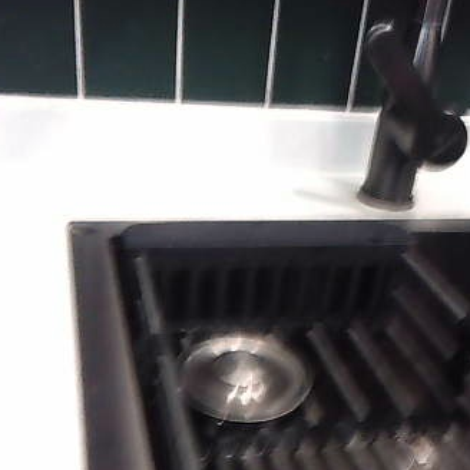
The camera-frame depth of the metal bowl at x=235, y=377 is forty centimetres.
